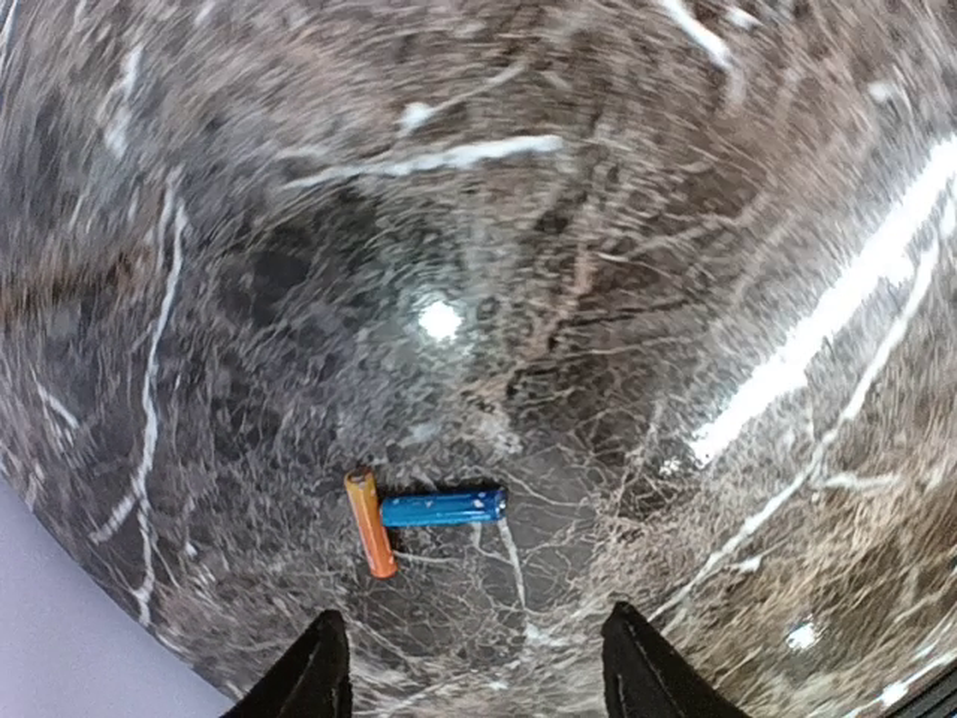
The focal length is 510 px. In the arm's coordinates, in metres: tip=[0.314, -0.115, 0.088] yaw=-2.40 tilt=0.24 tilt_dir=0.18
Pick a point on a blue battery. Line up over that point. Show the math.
Blue battery: at (467, 507)
Spot straight below the gripper: (523, 462)
Gap right in the image ≈ -0.017 m
Gap up in the image ≈ -0.014 m
Image right, in the arm's axes = (cos(yaw), sin(yaw)) = (cos(-2.40), sin(-2.40)) = (-0.737, -0.675)
Image up, in the arm's axes = (-sin(yaw), cos(yaw)) = (0.675, -0.737)
Move = gap right × image right + gap up × image up = -0.017 × (-0.737, -0.675) + (-0.014) × (0.675, -0.737) = (0.003, 0.022) m
Target = tip + move = (0.314, -0.115) + (0.003, 0.022) = (0.317, -0.093) m
Distance to move = √(0.003² + 0.022²) = 0.022 m
Already lined up (within 0.02 m)? 0.022 ≥ 0.02, so no
